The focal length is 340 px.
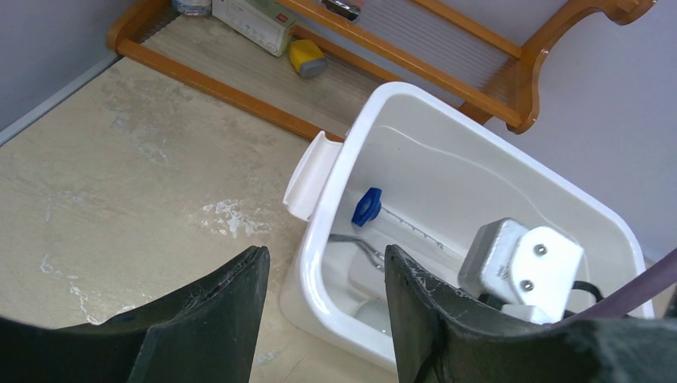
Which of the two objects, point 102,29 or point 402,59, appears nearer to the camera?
point 402,59

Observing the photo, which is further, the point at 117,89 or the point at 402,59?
the point at 117,89

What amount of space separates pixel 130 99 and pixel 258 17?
0.631ft

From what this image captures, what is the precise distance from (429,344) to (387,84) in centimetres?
26.0

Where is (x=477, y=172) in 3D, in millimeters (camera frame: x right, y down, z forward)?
(139, -23, 355)

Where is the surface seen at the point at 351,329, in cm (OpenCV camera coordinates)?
(0.5, 8.4, 21.5)

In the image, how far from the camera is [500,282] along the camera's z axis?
0.162 m

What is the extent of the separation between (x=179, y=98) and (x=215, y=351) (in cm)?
40.7

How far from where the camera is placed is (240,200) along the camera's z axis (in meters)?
0.399

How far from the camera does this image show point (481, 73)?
454 millimetres

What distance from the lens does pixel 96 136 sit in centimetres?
36.5

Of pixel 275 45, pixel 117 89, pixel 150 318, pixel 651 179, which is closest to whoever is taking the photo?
pixel 150 318

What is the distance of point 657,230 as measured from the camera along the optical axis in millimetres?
635

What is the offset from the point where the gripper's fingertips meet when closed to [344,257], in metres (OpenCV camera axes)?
(0.009, 0.051, 0.266)

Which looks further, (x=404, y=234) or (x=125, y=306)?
(x=404, y=234)

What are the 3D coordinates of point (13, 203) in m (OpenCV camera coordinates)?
(-0.305, 0.007, 0.315)

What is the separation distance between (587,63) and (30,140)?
0.666 metres

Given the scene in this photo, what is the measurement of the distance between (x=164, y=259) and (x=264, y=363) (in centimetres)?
14.5

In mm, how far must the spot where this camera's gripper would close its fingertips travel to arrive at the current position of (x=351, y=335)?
92

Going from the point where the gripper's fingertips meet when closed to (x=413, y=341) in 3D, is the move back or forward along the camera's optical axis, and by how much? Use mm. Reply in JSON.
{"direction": "back", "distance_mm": 58}

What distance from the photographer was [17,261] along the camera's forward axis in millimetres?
300

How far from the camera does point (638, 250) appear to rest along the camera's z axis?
358 millimetres

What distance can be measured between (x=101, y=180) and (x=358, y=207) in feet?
0.907

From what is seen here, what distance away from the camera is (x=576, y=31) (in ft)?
1.428

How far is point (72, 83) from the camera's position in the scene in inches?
15.04

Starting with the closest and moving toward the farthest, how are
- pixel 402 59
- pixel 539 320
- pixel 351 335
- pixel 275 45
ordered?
1. pixel 539 320
2. pixel 351 335
3. pixel 402 59
4. pixel 275 45

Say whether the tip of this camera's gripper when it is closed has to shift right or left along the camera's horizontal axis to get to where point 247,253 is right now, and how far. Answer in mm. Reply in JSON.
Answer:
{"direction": "left", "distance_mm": 28}
